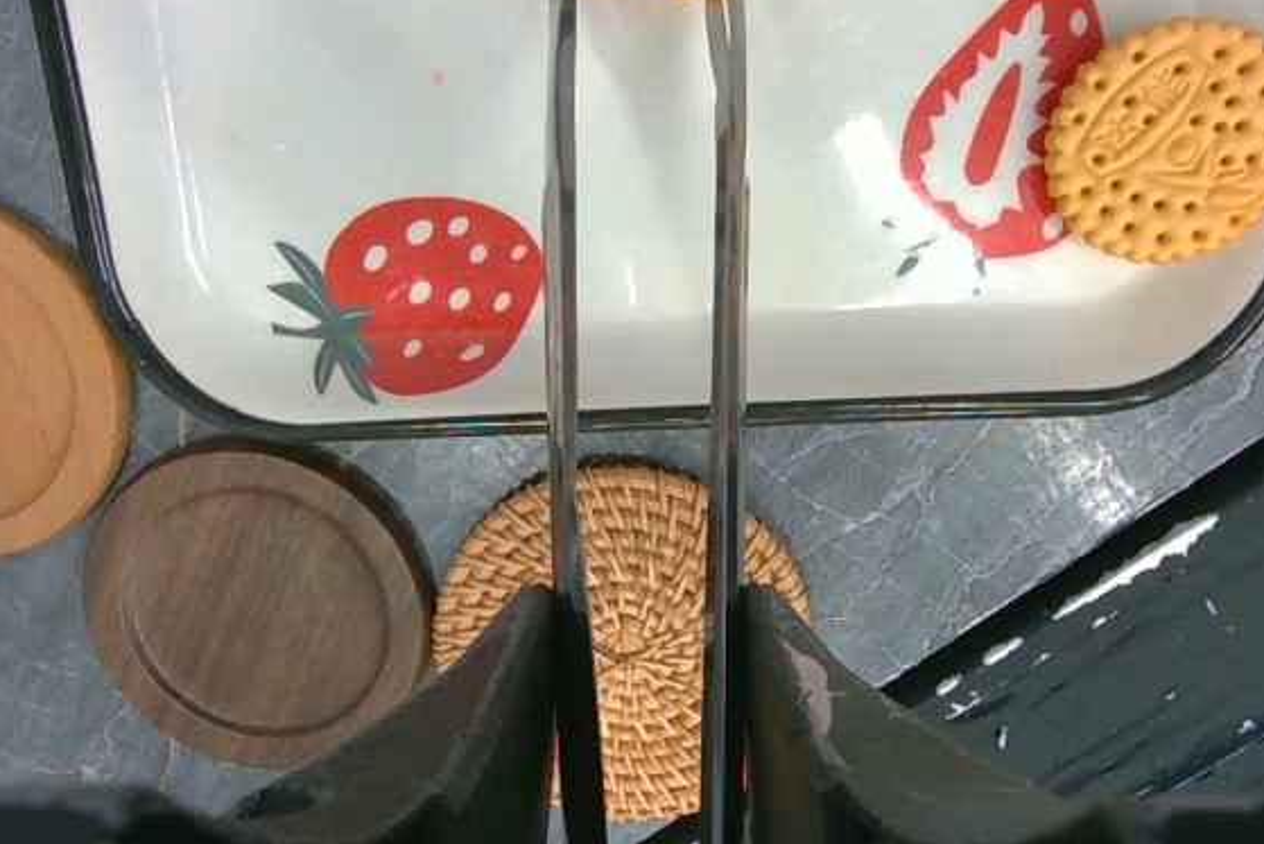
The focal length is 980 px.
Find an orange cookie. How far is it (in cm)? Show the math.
Location: (1176, 132)
Opposite edges: (1131, 37), (1218, 244)
Size in the image = √((1218 − 1131)² + (244 − 37)²) = 225 px
Real size ≈ 4.6 cm
Depth = focal length × real size ÷ size in the image = 980 × 4.6 ÷ 225 = 20.0 cm
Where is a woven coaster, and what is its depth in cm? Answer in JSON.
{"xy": [643, 505], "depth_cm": 23.6}
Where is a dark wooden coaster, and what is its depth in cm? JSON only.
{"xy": [256, 596], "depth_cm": 24.8}
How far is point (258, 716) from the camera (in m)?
0.26
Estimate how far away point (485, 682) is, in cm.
10.3
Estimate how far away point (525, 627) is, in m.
0.12
